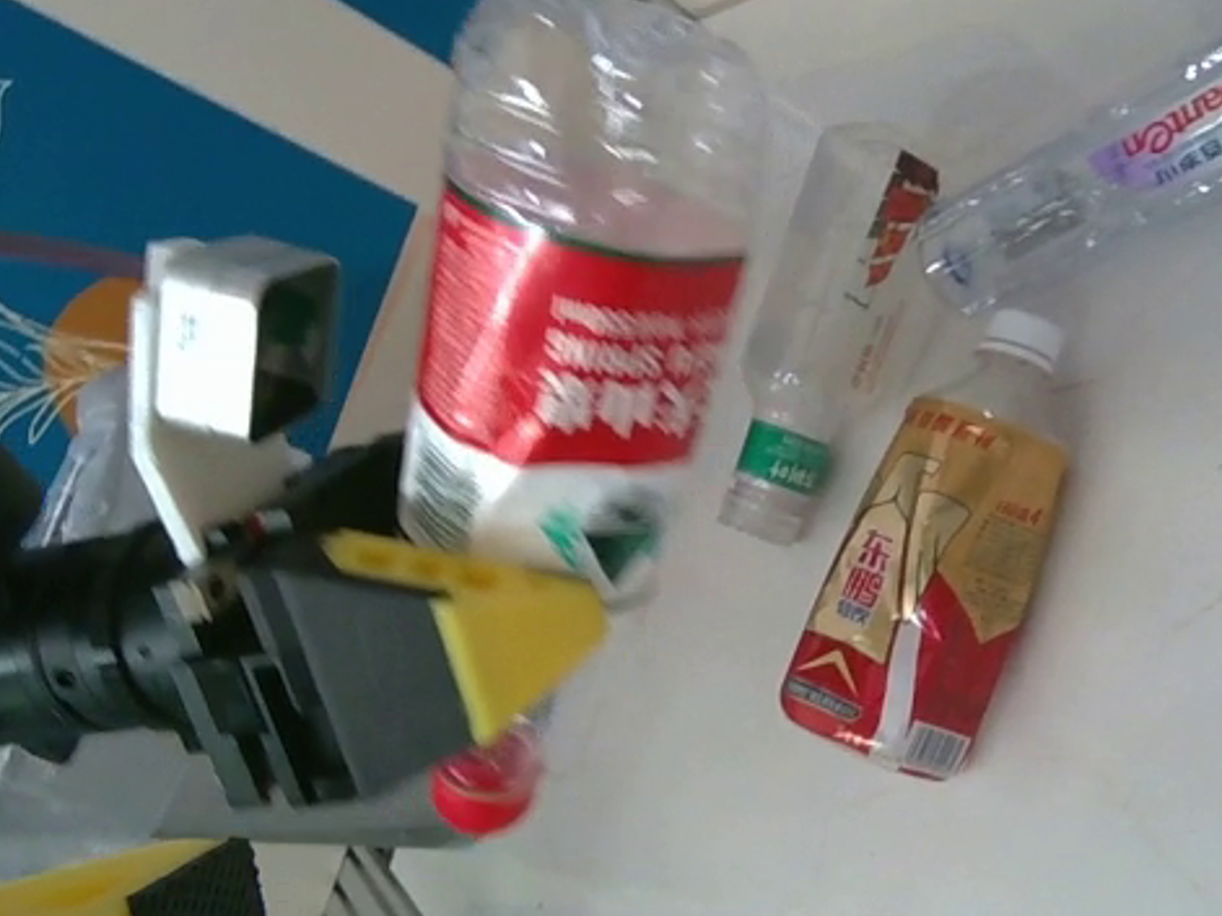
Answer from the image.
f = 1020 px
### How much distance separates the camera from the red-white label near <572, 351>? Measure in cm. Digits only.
20.7

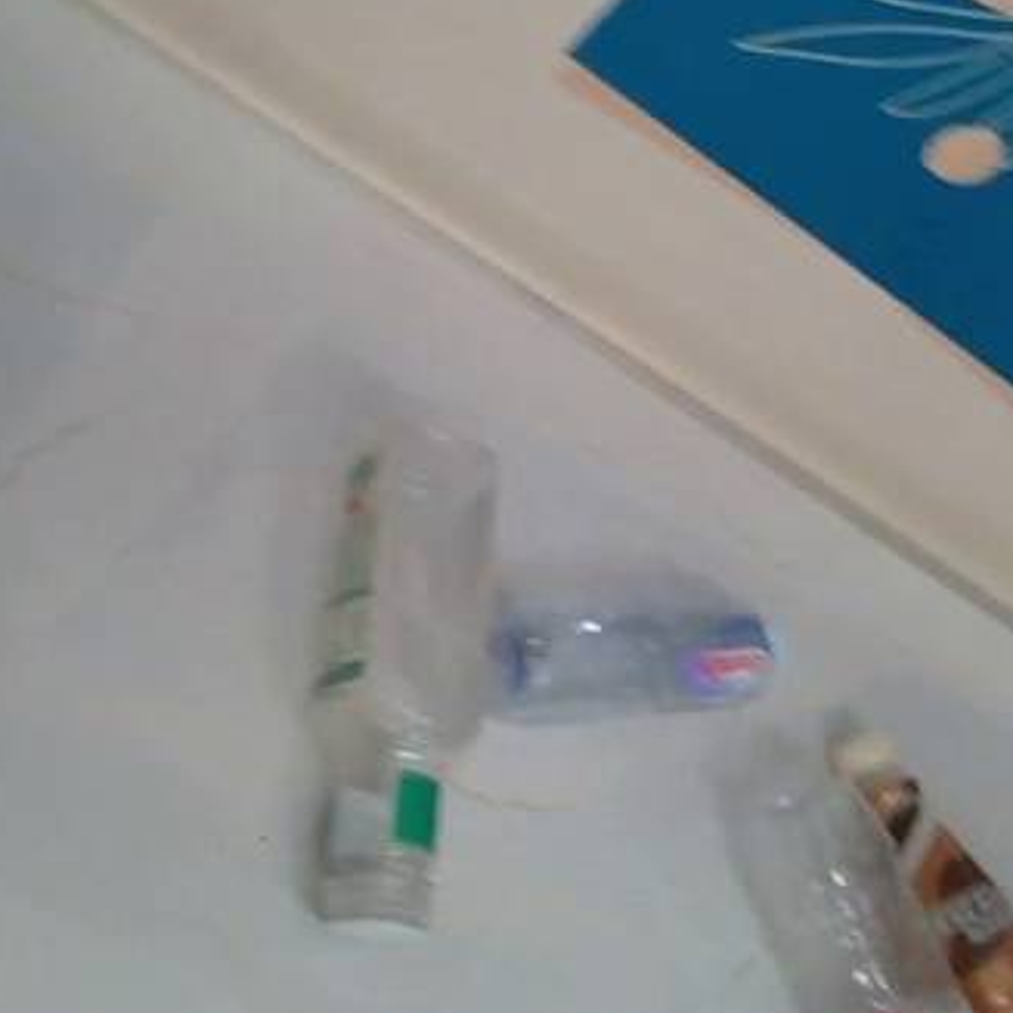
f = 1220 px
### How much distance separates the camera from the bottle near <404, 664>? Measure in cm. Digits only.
47.3

